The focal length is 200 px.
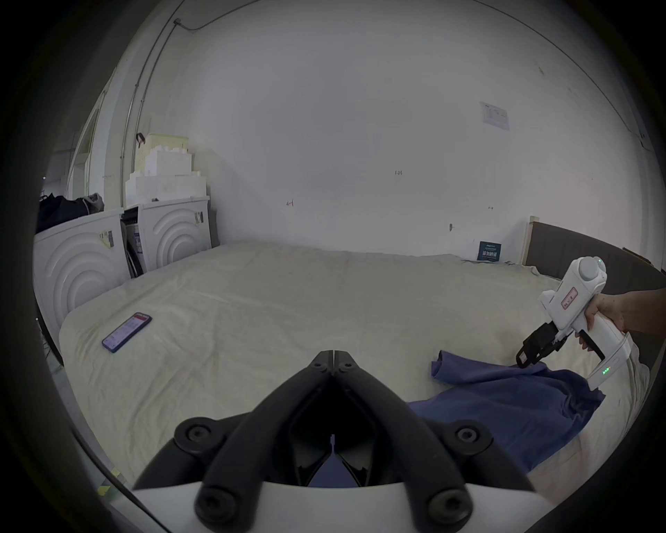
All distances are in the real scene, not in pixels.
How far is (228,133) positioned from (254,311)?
1363 millimetres

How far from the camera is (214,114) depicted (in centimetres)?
103.2

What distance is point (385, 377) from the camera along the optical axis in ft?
0.945

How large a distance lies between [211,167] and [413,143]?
139.5 cm

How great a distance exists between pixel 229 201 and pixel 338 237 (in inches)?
32.75

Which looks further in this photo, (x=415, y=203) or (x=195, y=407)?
(x=415, y=203)

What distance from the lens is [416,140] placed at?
0.902 metres

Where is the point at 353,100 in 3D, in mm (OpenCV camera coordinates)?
(115, -987, 883)

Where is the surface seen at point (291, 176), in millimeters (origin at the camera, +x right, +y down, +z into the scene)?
(-260, -558, 1105)

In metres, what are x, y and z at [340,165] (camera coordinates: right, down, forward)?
(0.040, -0.587, 1.033)

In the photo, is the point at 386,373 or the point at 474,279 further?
the point at 474,279

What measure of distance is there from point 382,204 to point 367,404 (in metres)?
1.110

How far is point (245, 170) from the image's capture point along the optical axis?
44.99 inches

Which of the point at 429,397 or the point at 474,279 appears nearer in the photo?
the point at 429,397

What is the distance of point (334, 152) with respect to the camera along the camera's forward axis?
101.5 centimetres

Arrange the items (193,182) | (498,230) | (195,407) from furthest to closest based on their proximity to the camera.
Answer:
(193,182) > (498,230) > (195,407)

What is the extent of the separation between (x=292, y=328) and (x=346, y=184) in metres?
0.908

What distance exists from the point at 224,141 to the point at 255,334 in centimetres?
141.8

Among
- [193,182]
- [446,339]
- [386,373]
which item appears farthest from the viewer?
[193,182]

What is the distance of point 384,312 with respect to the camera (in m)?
0.480

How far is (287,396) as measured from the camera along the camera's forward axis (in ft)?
0.218

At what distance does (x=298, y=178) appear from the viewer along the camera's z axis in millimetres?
1103

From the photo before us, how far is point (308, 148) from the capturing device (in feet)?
3.391
